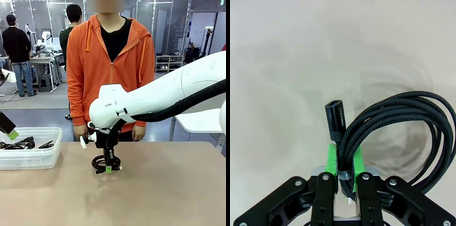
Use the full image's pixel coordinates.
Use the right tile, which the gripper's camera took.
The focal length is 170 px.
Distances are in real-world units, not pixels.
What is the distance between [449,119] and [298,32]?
18.1 cm

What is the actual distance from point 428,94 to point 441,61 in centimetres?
4.5

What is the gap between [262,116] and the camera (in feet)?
0.631

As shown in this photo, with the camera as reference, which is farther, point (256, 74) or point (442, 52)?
point (256, 74)

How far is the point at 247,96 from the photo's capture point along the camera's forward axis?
18.7cm

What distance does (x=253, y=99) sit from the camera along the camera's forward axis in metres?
0.187

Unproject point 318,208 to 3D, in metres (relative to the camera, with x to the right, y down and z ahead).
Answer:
(-0.012, 0.049, 0.078)

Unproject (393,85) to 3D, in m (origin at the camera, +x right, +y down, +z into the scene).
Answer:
(0.049, -0.027, 0.161)

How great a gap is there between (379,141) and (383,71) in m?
0.074

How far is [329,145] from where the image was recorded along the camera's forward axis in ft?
0.462

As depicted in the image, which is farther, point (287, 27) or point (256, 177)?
point (256, 177)

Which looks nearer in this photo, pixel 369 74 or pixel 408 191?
pixel 408 191

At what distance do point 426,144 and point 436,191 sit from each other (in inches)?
3.33

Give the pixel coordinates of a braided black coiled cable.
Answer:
(407, 137)

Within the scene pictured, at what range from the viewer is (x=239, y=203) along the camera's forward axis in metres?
0.272

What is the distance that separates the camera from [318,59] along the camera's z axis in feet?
0.533

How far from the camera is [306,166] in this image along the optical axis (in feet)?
0.680

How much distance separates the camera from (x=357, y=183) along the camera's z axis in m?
0.099
